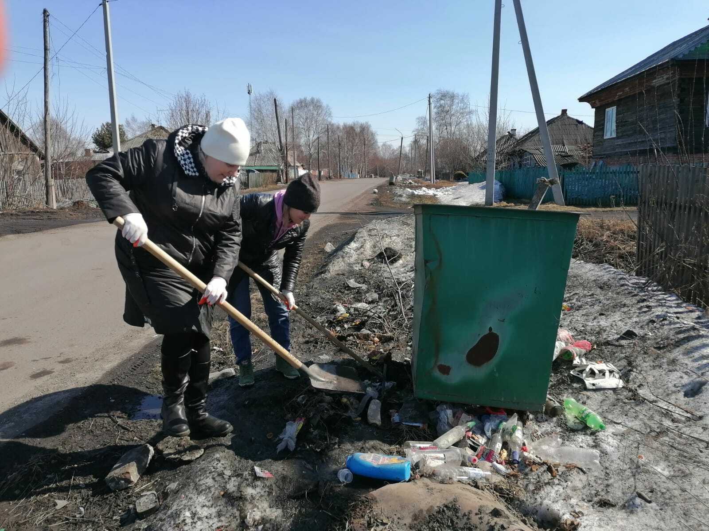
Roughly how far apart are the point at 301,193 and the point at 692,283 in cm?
375

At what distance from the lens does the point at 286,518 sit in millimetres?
2062

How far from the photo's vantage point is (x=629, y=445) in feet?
8.30

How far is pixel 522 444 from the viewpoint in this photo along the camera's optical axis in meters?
2.54

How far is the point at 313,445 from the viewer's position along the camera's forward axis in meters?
2.53

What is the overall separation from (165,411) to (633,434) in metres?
2.51

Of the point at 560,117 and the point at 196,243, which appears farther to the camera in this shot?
the point at 560,117

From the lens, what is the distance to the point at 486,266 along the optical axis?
2510 mm

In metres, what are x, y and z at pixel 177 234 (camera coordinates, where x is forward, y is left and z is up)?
(2.40, 0.87, 0.15)

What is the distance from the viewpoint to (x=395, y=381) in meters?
3.19

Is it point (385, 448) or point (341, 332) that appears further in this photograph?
point (341, 332)

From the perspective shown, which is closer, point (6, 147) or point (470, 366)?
point (470, 366)

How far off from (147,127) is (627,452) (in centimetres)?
5842

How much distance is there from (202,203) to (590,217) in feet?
32.0

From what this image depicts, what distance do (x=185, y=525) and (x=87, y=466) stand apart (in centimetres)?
83

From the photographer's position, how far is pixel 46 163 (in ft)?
61.0

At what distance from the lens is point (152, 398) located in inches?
128

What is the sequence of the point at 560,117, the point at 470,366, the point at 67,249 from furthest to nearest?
the point at 560,117 → the point at 67,249 → the point at 470,366

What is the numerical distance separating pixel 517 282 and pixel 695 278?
9.40 feet

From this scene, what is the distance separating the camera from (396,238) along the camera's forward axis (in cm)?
867

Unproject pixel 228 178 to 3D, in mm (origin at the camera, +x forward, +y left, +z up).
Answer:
(2527, 654, 451)

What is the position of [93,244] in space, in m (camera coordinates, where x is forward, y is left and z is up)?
(9.65, 5.19, 0.41)

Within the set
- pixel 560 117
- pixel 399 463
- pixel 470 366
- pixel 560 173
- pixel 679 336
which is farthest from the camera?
pixel 560 117
